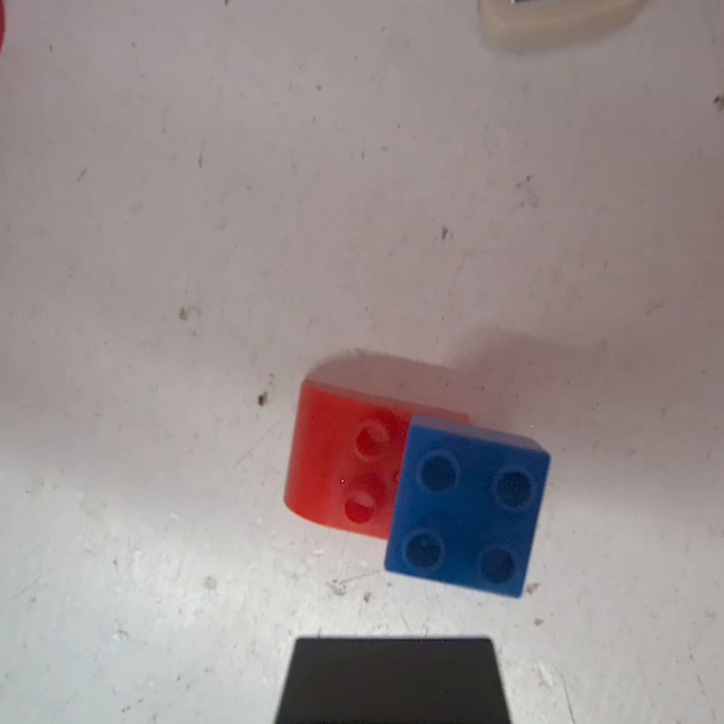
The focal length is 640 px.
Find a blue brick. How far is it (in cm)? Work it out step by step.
Location: (472, 473)
Edge pixels: (451, 583), (483, 429)
Span in pixels = √((483 - 451)² + (583 - 429)²) = 157 px
True span ≈ 3.3 cm
Depth = focal length × true span / span in pixels = 640 × 3.3 / 157 = 13.5 cm
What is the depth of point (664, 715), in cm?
18.5
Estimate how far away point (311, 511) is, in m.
0.167
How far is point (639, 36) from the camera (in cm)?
16.3
